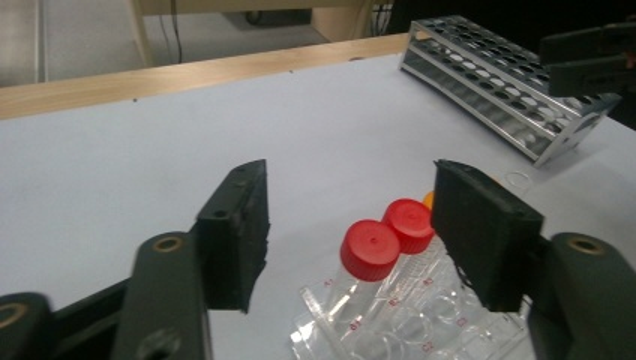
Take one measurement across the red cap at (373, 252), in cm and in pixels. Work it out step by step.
True size: about 2.0 cm
Edges: (345, 238), (395, 263)
Size in the image = sqrt((395 - 345)^2 + (263 - 238)^2) = 56 px
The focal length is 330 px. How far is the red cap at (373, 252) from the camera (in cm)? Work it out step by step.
Depth = focal length * true size / size in the image = 330 * 2.0 / 56 = 11.8 cm
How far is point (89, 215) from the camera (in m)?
0.253
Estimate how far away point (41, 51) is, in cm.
164.8
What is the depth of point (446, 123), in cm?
41.4
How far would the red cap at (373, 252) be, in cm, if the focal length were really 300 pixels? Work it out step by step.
Depth = focal length * true size / size in the image = 300 * 2.0 / 56 = 10.7 cm
